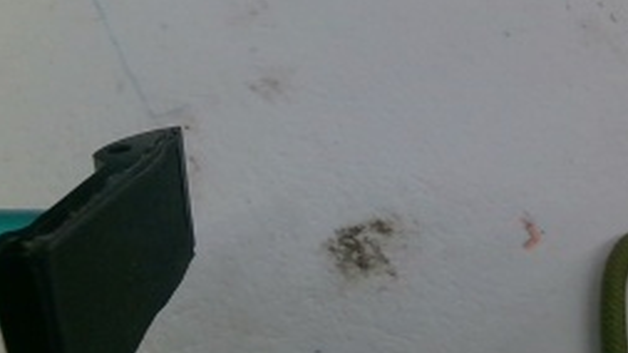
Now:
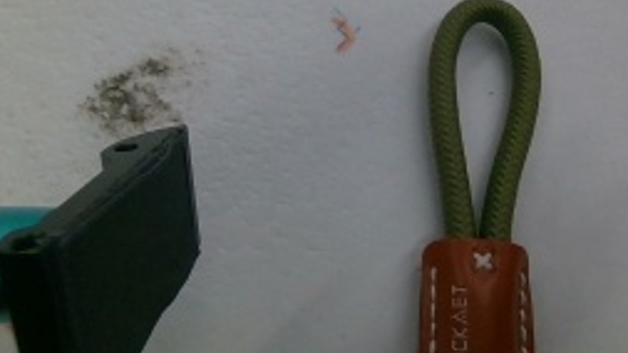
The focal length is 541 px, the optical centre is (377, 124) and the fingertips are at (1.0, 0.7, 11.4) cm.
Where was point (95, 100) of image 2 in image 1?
[334, 242]
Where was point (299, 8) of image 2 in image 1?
[496, 204]
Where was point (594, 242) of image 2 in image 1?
out of view
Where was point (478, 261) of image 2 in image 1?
out of view
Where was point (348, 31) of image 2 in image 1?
[534, 232]
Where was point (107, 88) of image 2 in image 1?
[344, 235]
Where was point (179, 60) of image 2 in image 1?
[400, 226]
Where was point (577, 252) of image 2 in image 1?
out of view
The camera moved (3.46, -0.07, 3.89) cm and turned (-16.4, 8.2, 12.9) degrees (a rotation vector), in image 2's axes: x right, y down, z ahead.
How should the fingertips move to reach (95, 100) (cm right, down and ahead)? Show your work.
Same point in image 1: (334, 242)
Lens distortion: small
With the camera's turn undone = (334, 242) rotated by (16.4, -8.2, -12.9) degrees = (267, 102)
Disparity in x = 267 - 95 = 172 px
Pixels from centre = 267 - 377 = -110 px
Depth = (focal length · move right - pixels from centre · move ahead) / disparity = (541 · 3.46 - (-110) · 3.89) / 172 = (1871.86 - (-427.9)) / 172 = 2299.76 / 172 = 13.4 cm
Right of the camera = (x - centre x) · depth / focal length = (95 - 377) · 13.4 / 541 = -7.0 cm
Down from the camera = (y - centre y) · depth / focal length = (100 - 124) · 13.4 / 541 = -0.6 cm
Offset = (right, down, depth) - fingertips = (-7.0, -0.6, 13.4) - (1.0, 0.7, 11.4) = (-8.0, -1.3, 2.0) cm
Between the fingers? no
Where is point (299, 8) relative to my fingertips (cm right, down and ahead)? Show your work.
Same point in image 1: (496, 204)
Lens distortion: small
With the camera's turn undone = (496, 204) rotated by (16.4, -8.2, -12.9) degrees = (414, 29)
Disparity in x = 414 - 299 = 115 px
Pixels from centre = 414 - 377 = 37 px
Depth = (focal length · move right - pixels from centre · move ahead) / disparity = (541 · 3.46 - 37 · 3.89) / 115 = (1871.86 - 143.93) / 115 = 1727.93 / 115 = 15.0 cm
Right of the camera = (x - centre x) · depth / focal length = (299 - 377) · 15.0 / 541 = -2.2 cm
Down from the camera = (y - centre y) · depth / focal length = (8 - 124) · 15.0 / 541 = -3.2 cm
Offset = (right, down, depth) - fingertips = (-2.2, -3.2, 15.0) - (1.0, 0.7, 11.4) = (-3.2, -3.9, 3.6) cm
Between the fingers? no
